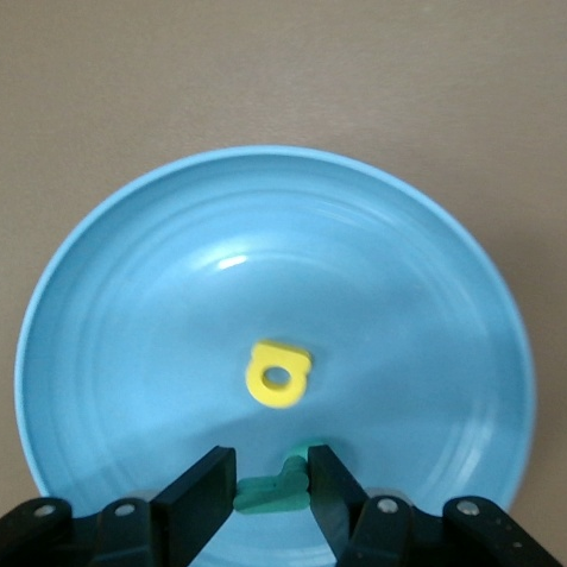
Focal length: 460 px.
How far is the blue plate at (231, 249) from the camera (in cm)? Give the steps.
Real size ≈ 18.5 cm
Opposite edges: (22, 332), (522, 327)
Apparent size = √((522 - 22)² + (332 - 327)²) = 500 px
Depth = focal length × real size / apparent size = 460 × 18.5 / 500 = 17.0 cm
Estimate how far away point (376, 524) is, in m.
0.10
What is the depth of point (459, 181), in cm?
18.3
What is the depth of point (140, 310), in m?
0.19
